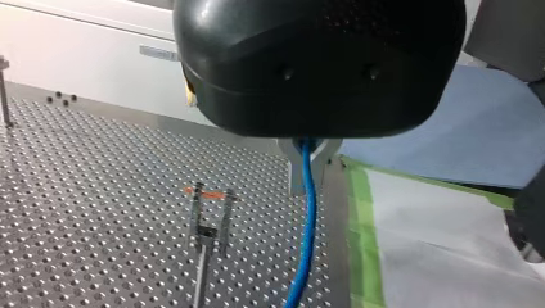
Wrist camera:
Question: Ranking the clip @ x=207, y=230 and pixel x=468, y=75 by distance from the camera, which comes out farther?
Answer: pixel x=468, y=75

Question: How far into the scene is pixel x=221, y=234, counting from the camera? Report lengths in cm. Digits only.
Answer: 30.5

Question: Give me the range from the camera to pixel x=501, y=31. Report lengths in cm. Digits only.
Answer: 114.0

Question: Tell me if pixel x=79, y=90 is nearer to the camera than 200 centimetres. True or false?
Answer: True

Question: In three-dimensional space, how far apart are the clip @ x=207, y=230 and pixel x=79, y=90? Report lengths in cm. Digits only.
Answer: 111.5

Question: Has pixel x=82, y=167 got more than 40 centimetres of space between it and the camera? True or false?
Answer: True

